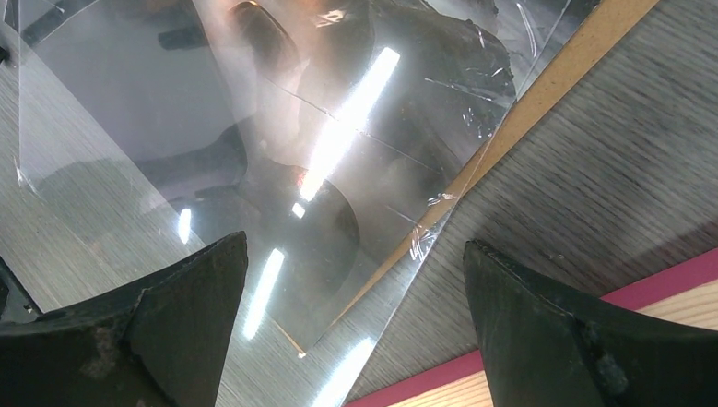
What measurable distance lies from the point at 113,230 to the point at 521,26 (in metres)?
0.27

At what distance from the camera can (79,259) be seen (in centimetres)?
29.2

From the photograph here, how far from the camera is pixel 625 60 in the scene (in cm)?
11.7

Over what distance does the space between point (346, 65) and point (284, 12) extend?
0.04m

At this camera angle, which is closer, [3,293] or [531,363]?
[531,363]

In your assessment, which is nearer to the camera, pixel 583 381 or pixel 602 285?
pixel 583 381

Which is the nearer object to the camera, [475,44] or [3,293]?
[475,44]

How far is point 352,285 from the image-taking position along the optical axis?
17.8cm

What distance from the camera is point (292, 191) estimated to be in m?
0.18

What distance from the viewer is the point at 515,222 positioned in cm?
14.1

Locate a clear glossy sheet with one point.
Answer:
(77, 162)

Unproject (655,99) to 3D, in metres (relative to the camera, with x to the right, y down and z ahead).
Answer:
(0.087, -0.031, 0.115)

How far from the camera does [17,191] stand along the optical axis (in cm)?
31.8

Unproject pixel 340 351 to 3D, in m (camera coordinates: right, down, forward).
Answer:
(-0.009, 0.070, 0.190)

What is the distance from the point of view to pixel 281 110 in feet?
0.58

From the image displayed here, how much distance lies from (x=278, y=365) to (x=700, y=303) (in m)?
0.18

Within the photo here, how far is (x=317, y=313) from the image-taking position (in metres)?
0.19

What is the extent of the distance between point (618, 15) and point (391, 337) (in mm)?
143
